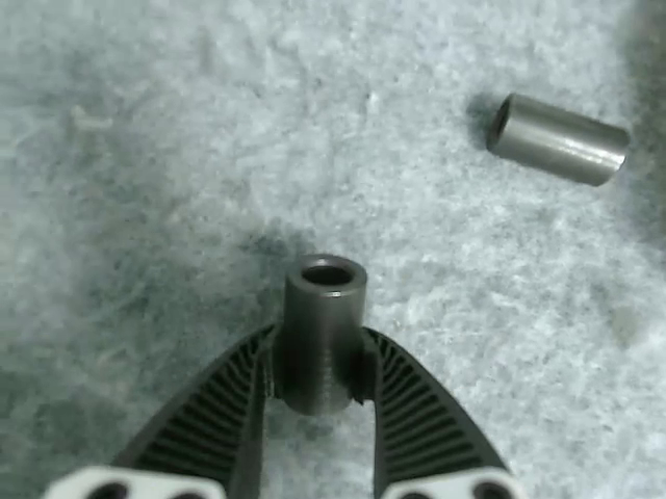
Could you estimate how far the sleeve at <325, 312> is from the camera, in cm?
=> 9.7 cm
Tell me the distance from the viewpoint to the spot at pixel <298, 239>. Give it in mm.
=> 132 mm
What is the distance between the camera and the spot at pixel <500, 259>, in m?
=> 0.135 m
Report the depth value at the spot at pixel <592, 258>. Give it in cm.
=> 13.7 cm
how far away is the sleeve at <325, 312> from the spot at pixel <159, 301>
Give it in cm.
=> 5.4 cm
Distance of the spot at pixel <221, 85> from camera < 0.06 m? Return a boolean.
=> False
